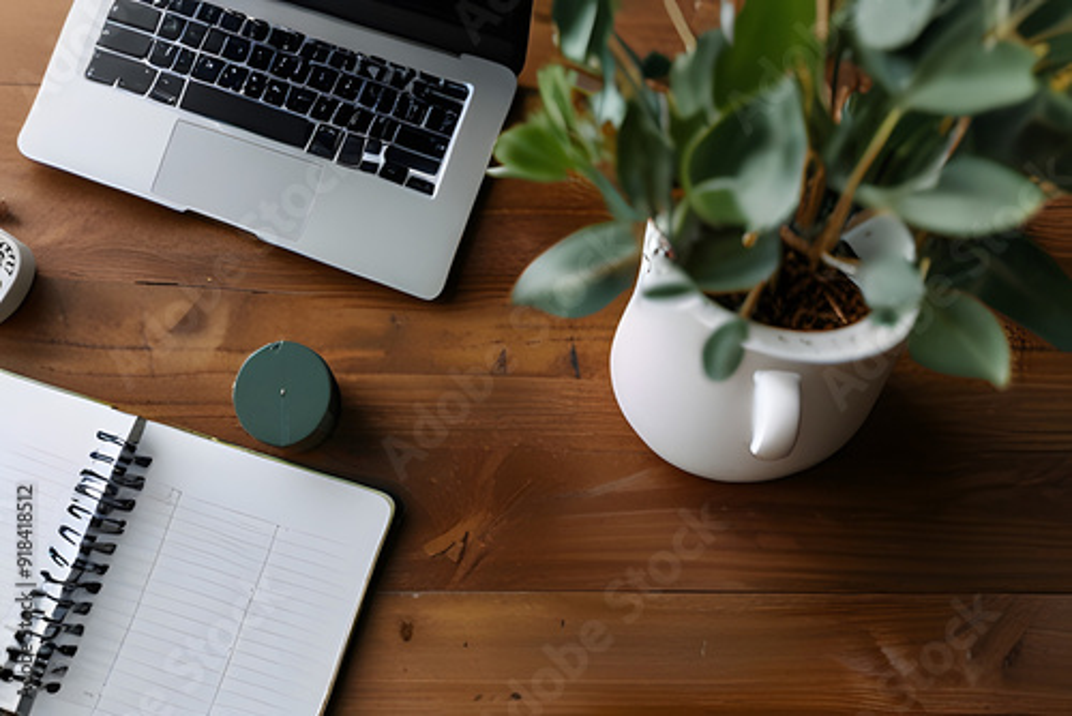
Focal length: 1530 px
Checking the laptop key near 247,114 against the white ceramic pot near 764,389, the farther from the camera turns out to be the laptop key.
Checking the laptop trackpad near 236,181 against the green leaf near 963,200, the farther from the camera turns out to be the laptop trackpad.
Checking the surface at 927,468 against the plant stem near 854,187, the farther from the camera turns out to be the surface at 927,468.
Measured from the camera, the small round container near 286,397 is 106.0cm away.
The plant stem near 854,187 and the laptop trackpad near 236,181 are 51.5cm apart.
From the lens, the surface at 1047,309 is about 85.5cm away.
